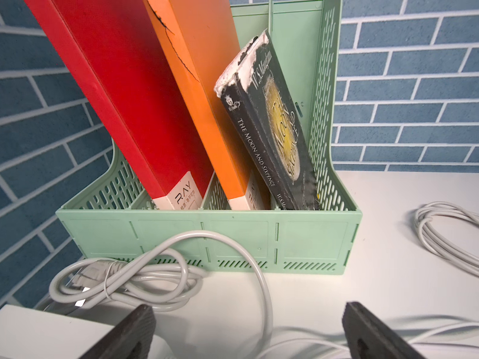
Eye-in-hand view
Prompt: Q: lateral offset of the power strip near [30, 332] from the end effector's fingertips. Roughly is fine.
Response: Left by 17 cm.

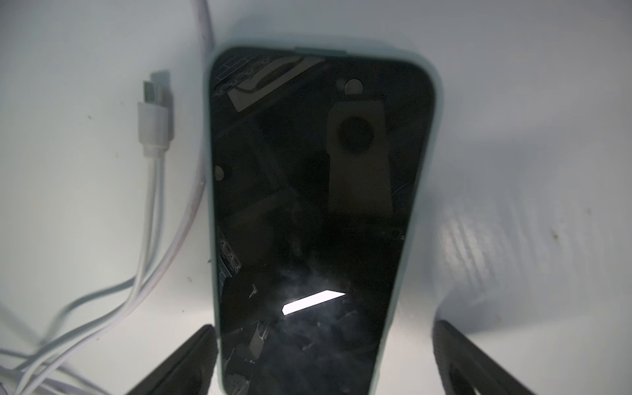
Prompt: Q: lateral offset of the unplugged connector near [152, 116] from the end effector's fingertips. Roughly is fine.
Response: Left by 7 cm.

